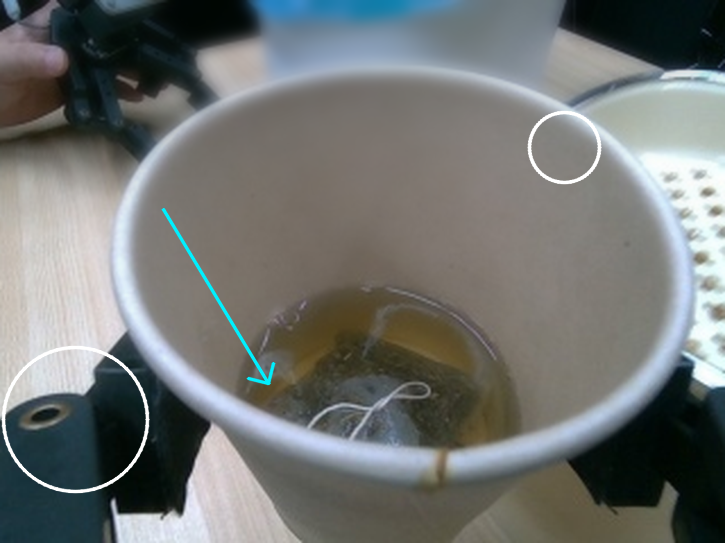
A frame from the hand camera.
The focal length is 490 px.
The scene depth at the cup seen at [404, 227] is 12.2cm.
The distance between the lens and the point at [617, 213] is 7.7cm.
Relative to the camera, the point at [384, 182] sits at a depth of 11.1cm.
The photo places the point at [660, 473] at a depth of 7.6cm.
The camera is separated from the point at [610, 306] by 7.8cm.
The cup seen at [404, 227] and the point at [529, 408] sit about 4.9cm from each other.
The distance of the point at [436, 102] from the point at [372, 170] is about 2.1cm.
